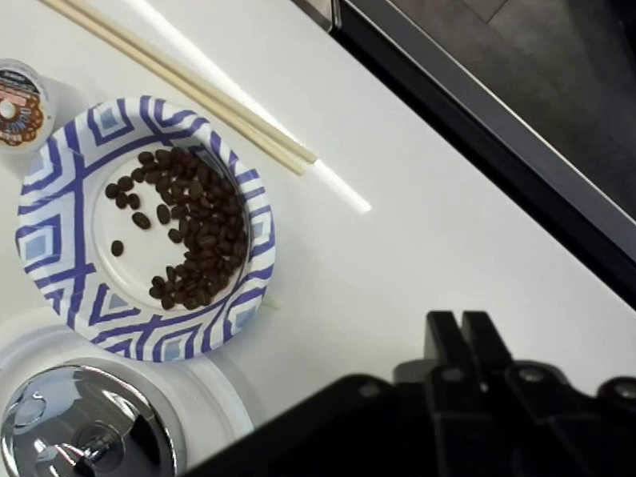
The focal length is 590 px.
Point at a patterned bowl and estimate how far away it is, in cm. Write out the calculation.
Position in the image: (90, 282)
Edges: (54, 134), (239, 330)
Size in pixels = √((239 - 54)² + (330 - 134)²) = 270 px
Actual size ≈ 15.0 cm
Distance from the camera = focal length · actual size / size in pixels = 590 · 15.0 / 270 = 32.8 cm
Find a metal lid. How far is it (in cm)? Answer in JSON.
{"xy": [90, 445], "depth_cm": 39.7}
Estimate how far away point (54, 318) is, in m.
0.38
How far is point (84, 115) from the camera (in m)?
0.32
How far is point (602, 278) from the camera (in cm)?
37.1
